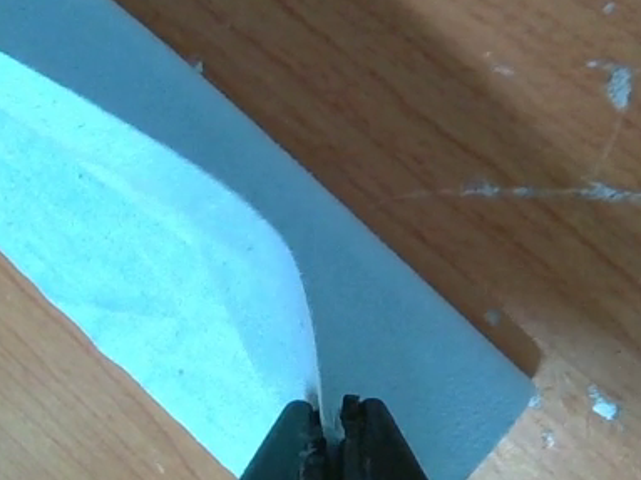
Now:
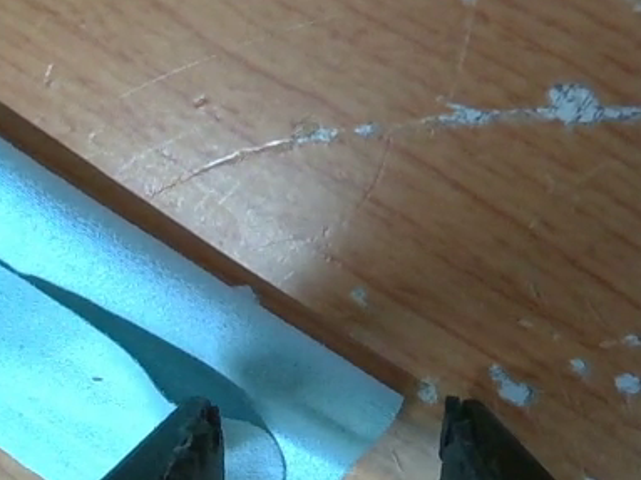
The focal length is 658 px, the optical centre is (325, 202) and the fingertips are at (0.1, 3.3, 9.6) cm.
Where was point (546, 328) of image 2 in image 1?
[639, 362]
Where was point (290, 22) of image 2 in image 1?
[477, 103]
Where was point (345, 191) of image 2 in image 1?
[495, 234]
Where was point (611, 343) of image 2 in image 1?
out of view
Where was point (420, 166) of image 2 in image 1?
[560, 224]
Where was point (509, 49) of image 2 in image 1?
out of view
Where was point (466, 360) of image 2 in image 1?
[569, 378]
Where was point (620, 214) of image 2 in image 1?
out of view
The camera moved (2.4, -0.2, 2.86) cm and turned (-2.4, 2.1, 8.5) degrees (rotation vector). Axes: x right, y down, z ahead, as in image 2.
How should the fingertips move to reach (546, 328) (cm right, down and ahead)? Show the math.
In image 1: (639, 362)
Lens distortion: small
With the camera's turn undone = (639, 362) rotated by (2.4, -2.1, -8.5) degrees = (625, 286)
Disparity in x = 625 - 546 = 79 px
Pixels from centre = 625 - 325 = 300 px
Depth = (focal length * move right - pixels from centre * move ahead) / disparity = (658 * 2.4 - 300 * 2.86) / 79 = (1579.2 - 858) / 79 = 721.2 / 79 = 9.1 cm
Right of the camera = (x - centre x) * depth / focal length = (546 - 325) * 9.1 / 658 = 3.1 cm
Down from the camera = (y - centre y) * depth / focal length = (328 - 202) * 9.1 / 658 = 1.7 cm
Offset = (right, down, depth) - fingertips = (3.1, 1.7, 9.1) - (0.1, 3.3, 9.6) = (3.0, -1.6, -0.5) cm
Between the fingers? maybe
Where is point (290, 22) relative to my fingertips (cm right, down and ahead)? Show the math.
In image 1: (477, 103)
Lens distortion: small
With the camera's turn undone = (477, 103) rotated by (2.4, -2.1, -8.5) degrees = (435, 56)
Disparity in x = 435 - 290 = 145 px
Pixels from centre = 435 - 325 = 110 px
Depth = (focal length * move right - pixels from centre * move ahead) / disparity = (658 * 2.4 - 110 * 2.86) / 145 = (1579.2 - 314.6) / 145 = 1264.6 / 145 = 8.7 cm
Right of the camera = (x - centre x) * depth / focal length = (290 - 325) * 8.7 / 658 = -0.5 cm
Down from the camera = (y - centre y) * depth / focal length = (22 - 202) * 8.7 / 658 = -2.4 cm
Offset = (right, down, depth) - fingertips = (-0.5, -2.4, 8.7) - (0.1, 3.3, 9.6) = (-0.6, -5.7, -0.9) cm
Between the fingers? no
